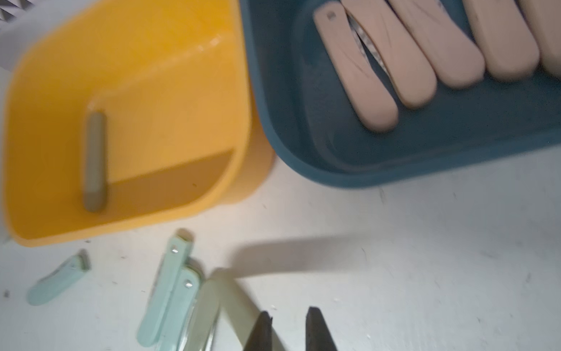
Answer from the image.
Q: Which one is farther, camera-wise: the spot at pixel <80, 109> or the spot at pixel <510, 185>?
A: spot at pixel <80, 109>
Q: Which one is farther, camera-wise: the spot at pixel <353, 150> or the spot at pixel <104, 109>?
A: spot at pixel <104, 109>
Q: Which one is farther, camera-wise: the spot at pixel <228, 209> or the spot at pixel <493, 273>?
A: spot at pixel <228, 209>
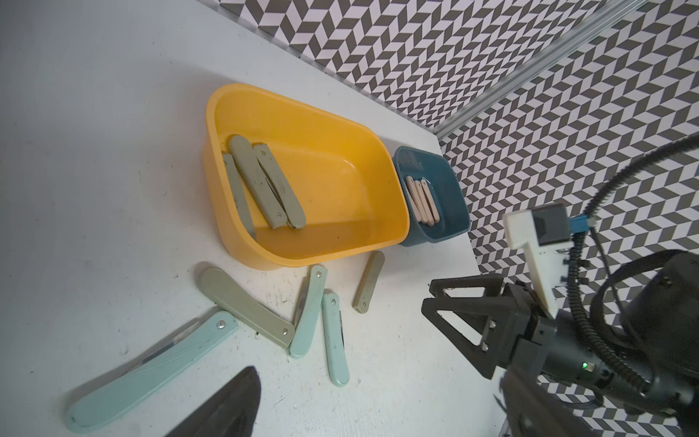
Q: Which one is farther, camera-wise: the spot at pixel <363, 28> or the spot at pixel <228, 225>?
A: spot at pixel <363, 28>
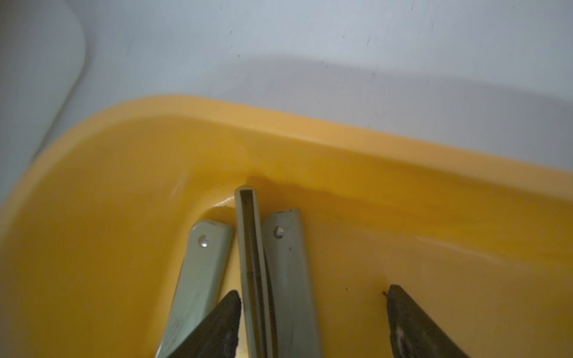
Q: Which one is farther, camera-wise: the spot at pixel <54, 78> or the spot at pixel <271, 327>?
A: spot at pixel <54, 78>
